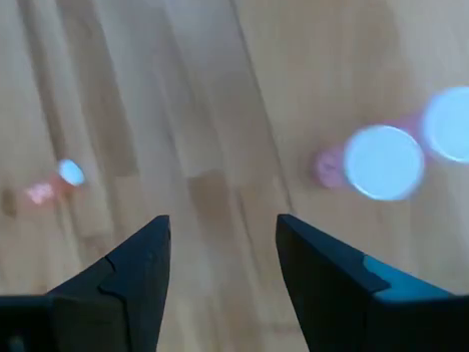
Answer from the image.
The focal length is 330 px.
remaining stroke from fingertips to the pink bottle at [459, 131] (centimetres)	7.1
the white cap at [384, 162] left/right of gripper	right
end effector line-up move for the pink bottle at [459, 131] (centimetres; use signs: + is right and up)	[12.7, 1.6]
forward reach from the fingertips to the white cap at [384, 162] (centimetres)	6.8
